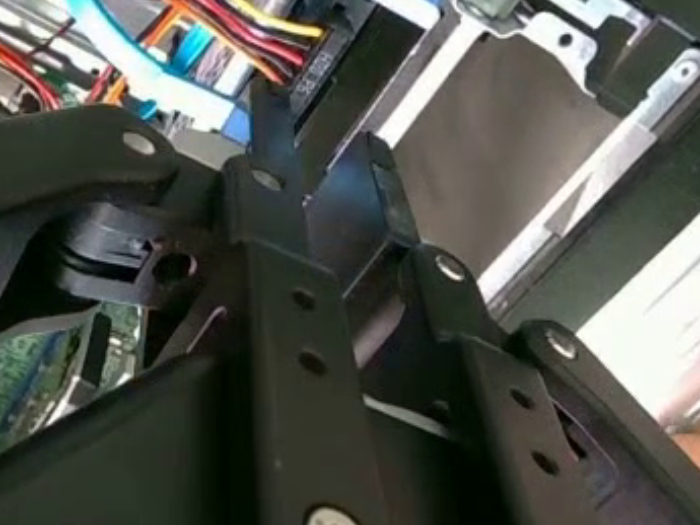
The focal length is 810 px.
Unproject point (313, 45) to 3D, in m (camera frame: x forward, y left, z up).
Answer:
(0.180, 0.008, 0.049)

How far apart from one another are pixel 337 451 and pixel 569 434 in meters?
0.054

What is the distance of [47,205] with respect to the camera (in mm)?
91

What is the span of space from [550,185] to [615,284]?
0.045 meters

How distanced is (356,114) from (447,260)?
0.225 ft

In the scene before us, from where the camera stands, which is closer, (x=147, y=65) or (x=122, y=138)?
(x=122, y=138)

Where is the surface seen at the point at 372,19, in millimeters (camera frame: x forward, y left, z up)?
(177, -5, 54)

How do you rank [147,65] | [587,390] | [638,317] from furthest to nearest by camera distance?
[638,317] → [147,65] → [587,390]

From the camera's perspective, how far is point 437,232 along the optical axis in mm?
291

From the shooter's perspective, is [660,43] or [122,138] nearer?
[122,138]

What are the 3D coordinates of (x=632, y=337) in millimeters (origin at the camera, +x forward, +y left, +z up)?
(450, -148, -39)

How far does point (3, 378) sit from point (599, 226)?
33.5 cm

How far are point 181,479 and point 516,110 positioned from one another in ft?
0.733

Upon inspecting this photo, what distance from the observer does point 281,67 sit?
0.183 metres

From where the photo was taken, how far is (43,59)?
0.325 metres

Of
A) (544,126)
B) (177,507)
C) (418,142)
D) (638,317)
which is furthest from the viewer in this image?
(638,317)

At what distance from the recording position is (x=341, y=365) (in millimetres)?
87

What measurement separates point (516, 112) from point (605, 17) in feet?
0.349

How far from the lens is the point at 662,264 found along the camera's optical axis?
0.424 meters

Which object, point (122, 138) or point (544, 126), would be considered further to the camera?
point (544, 126)

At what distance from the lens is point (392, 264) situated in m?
0.135

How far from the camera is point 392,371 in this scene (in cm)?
12.1

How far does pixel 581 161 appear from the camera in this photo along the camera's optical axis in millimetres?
224
